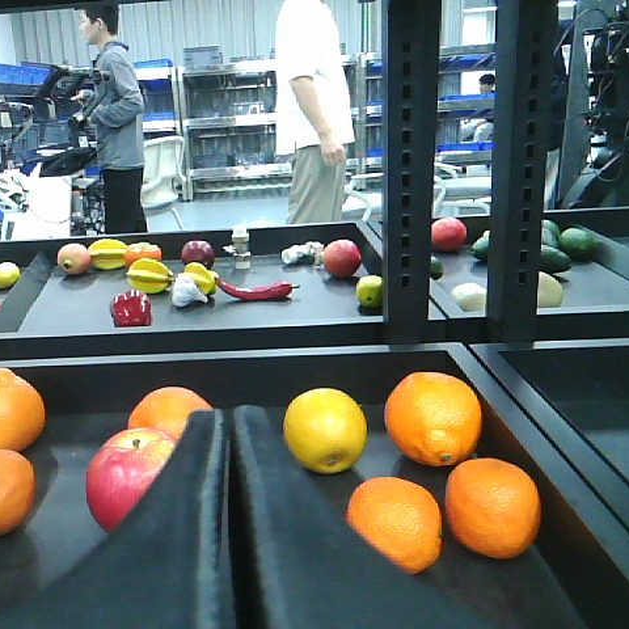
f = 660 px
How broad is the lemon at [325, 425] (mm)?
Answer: 82mm
